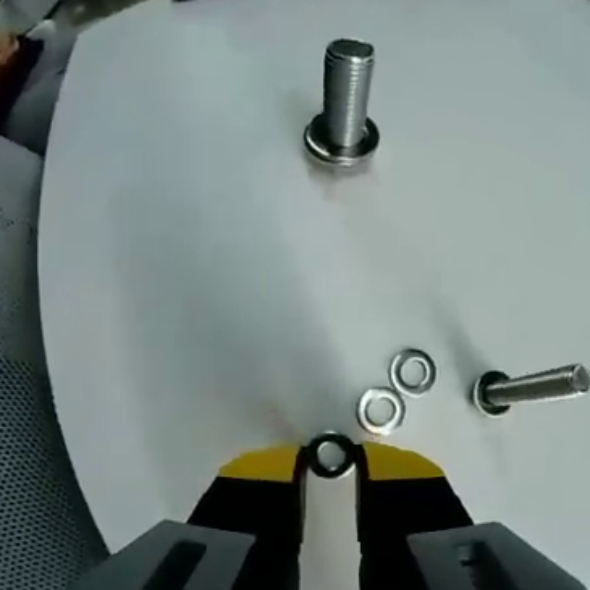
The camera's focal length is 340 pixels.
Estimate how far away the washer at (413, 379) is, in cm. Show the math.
Actual span ≈ 1.9 cm
Endpoints: (413, 349), (413, 396)
Apparent span = 396 - 349 = 47 px
Distance = focal length · actual span / apparent span = 340 · 1.9 / 47 = 13.7 cm
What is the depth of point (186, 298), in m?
0.142
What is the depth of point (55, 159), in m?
0.175
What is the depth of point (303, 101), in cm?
18.3
